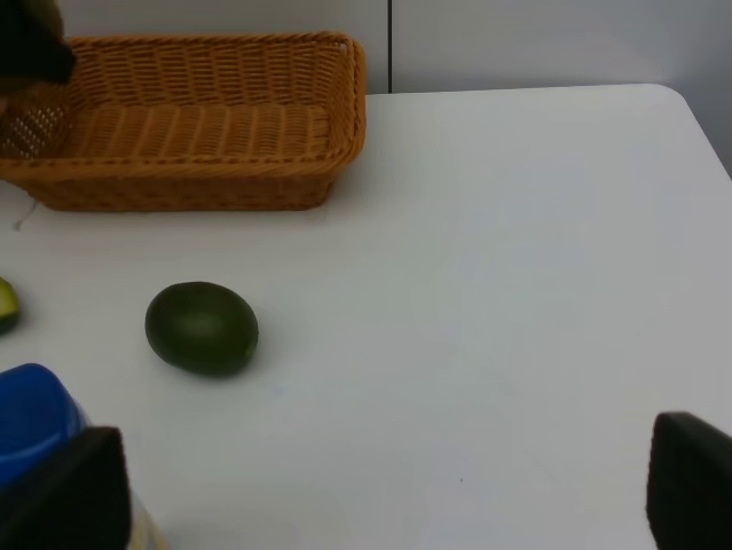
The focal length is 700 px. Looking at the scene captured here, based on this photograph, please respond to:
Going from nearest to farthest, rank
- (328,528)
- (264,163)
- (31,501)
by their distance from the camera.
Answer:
(31,501) < (328,528) < (264,163)

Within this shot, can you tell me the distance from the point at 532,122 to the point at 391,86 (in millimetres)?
150

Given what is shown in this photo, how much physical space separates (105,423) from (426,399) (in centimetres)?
20.1

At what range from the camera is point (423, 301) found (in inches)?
19.71

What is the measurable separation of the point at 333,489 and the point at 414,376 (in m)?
0.093

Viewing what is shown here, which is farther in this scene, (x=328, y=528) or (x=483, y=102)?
(x=483, y=102)

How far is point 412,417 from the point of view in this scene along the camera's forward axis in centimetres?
43.6

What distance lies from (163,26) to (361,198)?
0.263 metres

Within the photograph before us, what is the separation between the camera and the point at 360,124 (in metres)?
0.546

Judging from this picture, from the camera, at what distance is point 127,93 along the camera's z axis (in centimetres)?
66.7

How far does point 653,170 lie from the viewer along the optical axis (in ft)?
1.956

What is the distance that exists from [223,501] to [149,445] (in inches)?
2.44

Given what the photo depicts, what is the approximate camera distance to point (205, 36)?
0.638m

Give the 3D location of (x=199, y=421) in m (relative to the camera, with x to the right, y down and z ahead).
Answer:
(-0.104, 0.091, 0.437)

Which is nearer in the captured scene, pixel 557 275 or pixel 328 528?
pixel 328 528

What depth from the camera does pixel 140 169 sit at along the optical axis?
50.0 cm

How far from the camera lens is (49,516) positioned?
9.4 cm

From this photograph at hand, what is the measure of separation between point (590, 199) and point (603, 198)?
0.41 inches

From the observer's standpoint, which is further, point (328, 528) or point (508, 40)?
point (508, 40)

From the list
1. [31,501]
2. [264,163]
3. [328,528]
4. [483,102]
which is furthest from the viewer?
[483,102]

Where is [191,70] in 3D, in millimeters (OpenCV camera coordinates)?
(-162, -190, 655)

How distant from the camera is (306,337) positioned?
480 mm

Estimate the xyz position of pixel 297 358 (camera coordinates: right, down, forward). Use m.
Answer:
(-0.046, 0.056, 0.469)
